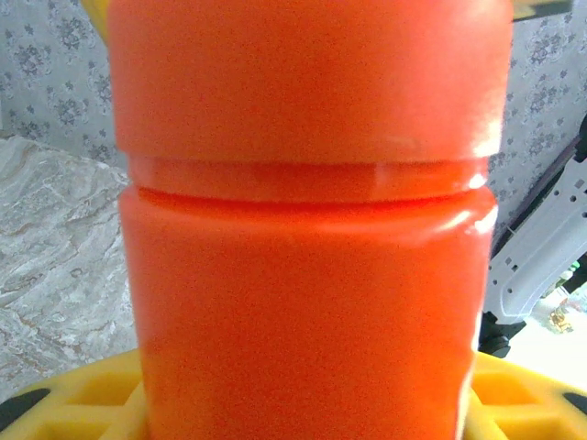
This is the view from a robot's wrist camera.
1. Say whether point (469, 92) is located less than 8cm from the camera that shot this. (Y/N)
Y
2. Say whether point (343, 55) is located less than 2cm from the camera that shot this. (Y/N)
N
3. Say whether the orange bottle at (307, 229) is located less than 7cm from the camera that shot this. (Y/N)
Y
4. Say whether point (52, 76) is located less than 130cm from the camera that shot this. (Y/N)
Y
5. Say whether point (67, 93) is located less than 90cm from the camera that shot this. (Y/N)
Y
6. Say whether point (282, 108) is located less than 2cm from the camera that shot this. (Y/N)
N
